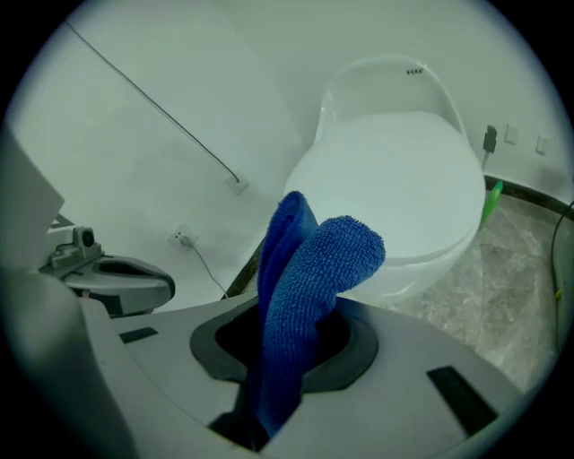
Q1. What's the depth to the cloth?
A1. The distance between the lens and the cloth is 6.2 cm.

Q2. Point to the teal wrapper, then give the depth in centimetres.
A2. I can't answer that: there isn't a teal wrapper in the photo.

